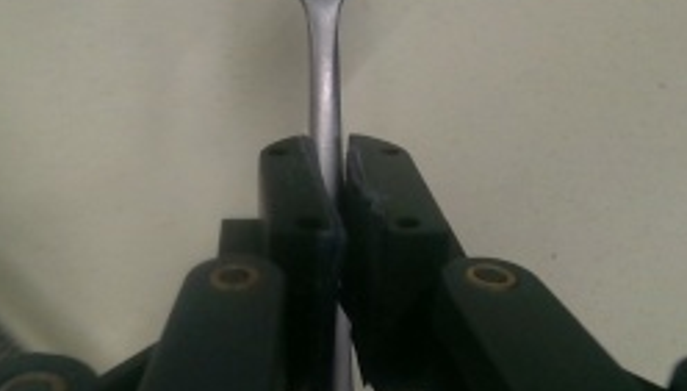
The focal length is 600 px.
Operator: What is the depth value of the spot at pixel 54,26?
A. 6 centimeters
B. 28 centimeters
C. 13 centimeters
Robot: C
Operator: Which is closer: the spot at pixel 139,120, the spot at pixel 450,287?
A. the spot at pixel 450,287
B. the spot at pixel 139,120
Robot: A
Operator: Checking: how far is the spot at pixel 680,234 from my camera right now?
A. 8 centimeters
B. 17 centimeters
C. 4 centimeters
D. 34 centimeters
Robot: B
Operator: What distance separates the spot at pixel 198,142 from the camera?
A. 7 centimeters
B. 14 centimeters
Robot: B
